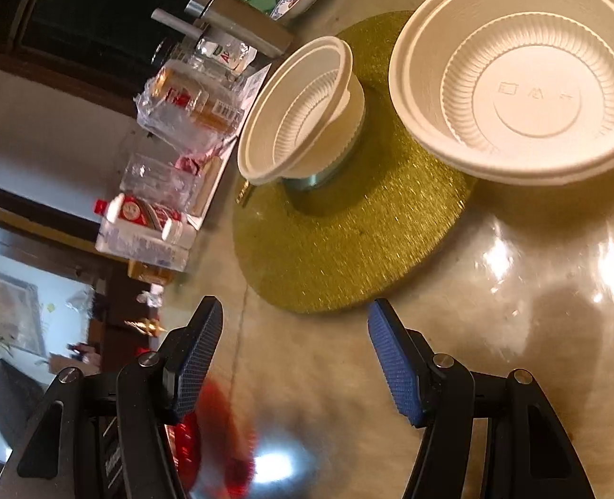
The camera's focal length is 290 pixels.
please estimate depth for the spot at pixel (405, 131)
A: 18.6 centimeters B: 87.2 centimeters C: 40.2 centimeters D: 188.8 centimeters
A
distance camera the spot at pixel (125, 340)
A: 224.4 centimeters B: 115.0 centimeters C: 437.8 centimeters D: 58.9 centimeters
B
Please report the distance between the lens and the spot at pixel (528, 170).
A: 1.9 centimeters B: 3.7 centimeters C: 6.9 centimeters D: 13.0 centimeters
C
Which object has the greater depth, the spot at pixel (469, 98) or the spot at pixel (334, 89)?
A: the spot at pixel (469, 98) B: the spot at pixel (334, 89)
B
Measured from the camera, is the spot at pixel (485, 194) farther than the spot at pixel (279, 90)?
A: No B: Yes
A
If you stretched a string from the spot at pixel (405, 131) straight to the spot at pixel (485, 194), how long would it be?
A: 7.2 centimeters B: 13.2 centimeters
A
